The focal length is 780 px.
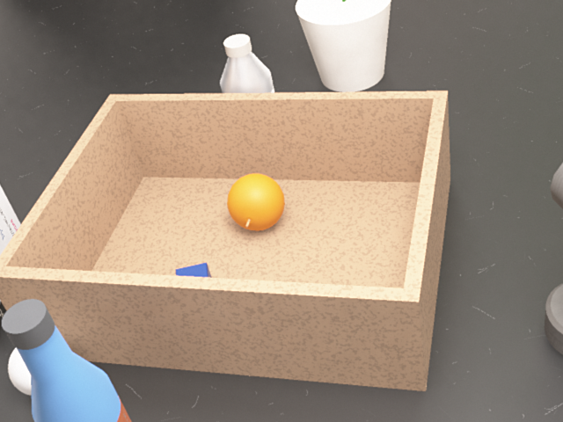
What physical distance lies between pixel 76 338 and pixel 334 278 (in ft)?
0.87

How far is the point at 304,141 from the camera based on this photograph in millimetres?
906

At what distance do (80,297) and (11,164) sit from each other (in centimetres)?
43.3

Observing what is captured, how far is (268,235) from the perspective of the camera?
883 mm

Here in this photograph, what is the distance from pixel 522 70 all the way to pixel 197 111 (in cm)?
45.1

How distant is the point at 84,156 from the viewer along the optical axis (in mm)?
866

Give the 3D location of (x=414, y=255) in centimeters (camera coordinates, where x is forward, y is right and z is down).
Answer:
(65.8, 11.3, 3.8)

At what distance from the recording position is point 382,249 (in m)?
0.84

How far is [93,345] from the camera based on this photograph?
2.525 feet

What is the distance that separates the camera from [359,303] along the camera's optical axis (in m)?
0.64

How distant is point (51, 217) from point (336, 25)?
43.3cm

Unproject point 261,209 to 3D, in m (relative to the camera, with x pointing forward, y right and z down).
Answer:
(0.850, -0.021, -0.001)

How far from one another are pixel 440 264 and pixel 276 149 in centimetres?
24.3

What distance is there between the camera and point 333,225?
87.7 centimetres

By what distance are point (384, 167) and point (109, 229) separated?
331mm

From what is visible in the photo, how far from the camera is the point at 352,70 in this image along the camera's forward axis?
105.0 centimetres

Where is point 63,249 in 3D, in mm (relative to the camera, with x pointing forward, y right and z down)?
(832, -230, 41)

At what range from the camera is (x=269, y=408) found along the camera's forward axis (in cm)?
71.2
